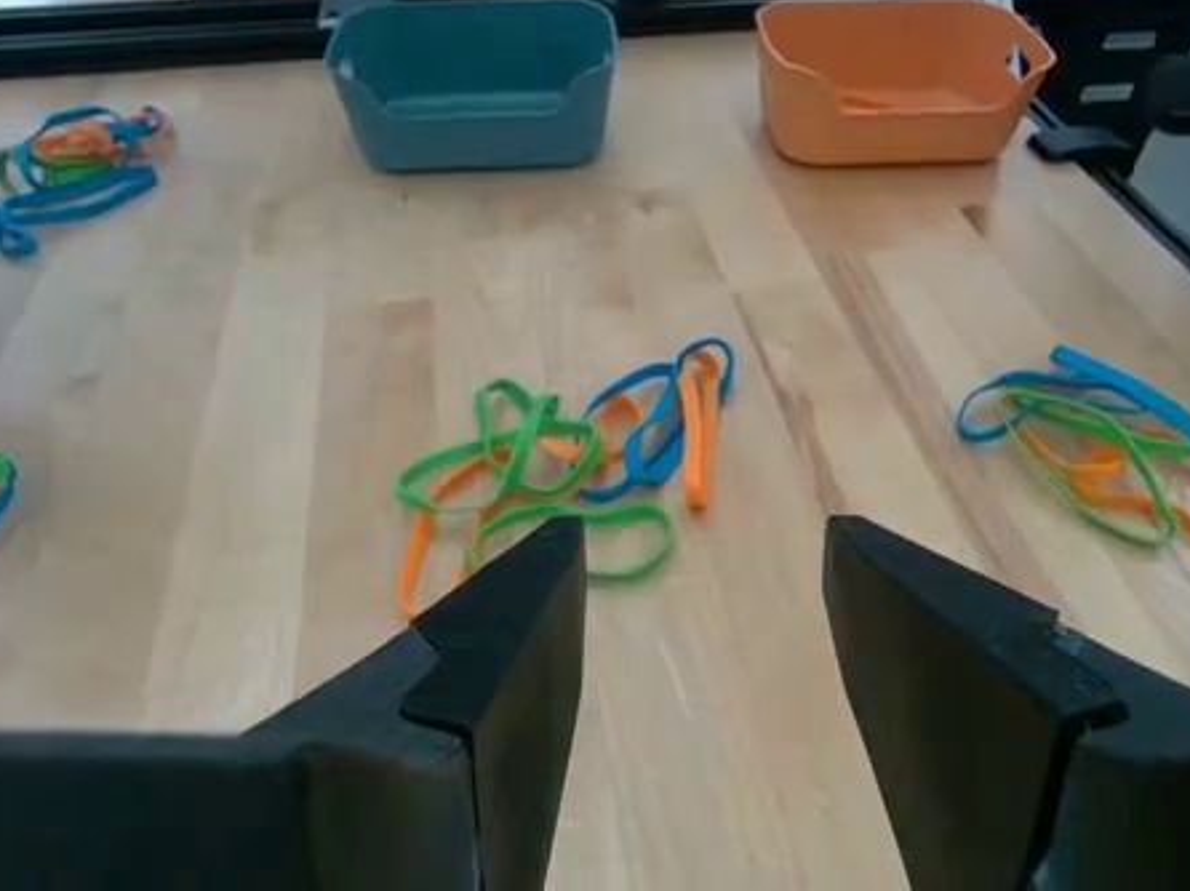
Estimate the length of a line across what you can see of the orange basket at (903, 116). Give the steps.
True span: about 14.8 cm
Edge pixels: (764, 81), (1041, 81)
Apparent span = 1041 - 764 = 277 px
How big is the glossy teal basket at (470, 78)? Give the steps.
True span: about 14.3 cm
Edge pixels: (338, 88), (612, 79)
Apparent span = sqrt((612 - 338)^2 + (88 - 79)^2) = 274 px
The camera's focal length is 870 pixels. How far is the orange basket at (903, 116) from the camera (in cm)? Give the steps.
Distance from the camera = focal length * true span / apparent span = 870 * 14.8 / 277 = 46.5 cm
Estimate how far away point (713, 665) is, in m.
0.28
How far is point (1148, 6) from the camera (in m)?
0.66
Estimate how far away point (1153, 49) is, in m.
0.68
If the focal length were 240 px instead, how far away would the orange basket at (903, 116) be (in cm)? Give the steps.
Distance from the camera = focal length * true span / apparent span = 240 * 14.8 / 277 = 12.8 cm
